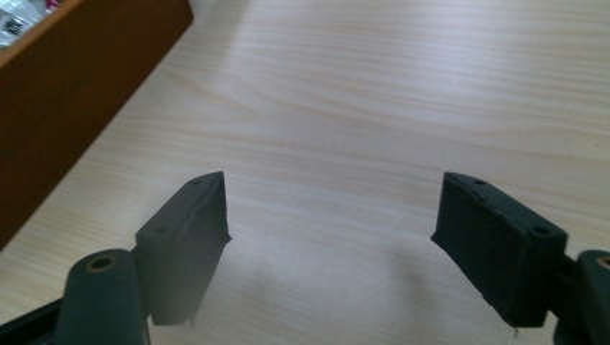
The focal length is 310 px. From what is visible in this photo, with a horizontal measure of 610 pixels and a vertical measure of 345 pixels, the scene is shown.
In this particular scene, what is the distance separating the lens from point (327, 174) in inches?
5.69

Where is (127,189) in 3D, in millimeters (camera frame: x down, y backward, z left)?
(7, -145, 82)

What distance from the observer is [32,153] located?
13.2cm

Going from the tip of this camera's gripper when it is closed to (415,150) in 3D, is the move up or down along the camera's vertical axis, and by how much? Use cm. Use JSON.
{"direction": "up", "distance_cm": 1.9}

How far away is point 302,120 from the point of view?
163 millimetres

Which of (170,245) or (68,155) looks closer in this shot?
(170,245)

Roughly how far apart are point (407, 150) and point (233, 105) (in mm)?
94

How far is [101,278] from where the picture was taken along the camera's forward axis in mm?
56

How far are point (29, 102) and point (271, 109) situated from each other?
0.103m

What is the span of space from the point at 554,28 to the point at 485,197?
0.604 ft

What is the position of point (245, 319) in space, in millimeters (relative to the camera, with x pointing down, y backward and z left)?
(54, -114, 21)

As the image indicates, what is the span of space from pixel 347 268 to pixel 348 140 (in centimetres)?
6.3

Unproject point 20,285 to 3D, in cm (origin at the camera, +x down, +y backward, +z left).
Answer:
(4.5, -12.3, 11.2)

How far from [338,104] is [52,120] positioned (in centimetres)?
13.4

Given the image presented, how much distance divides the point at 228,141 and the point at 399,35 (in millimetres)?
127

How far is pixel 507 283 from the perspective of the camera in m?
0.069

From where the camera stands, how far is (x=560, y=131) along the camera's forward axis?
15.2 centimetres

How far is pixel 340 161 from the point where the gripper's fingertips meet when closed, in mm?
39

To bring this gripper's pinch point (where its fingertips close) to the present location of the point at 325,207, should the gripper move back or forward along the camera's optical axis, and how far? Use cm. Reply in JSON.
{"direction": "forward", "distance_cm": 2.4}

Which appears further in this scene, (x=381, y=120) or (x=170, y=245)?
(x=381, y=120)

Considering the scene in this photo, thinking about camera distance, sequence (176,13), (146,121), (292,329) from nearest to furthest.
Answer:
(292,329), (146,121), (176,13)

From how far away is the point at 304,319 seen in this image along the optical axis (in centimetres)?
11.3

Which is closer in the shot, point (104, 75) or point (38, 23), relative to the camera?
point (38, 23)

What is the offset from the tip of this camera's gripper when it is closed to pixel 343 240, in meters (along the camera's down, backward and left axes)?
(0.019, -0.016, -0.007)

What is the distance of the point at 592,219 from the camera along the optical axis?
128mm

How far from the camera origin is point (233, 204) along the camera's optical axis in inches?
5.45

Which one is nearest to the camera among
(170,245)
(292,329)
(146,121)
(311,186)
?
(170,245)
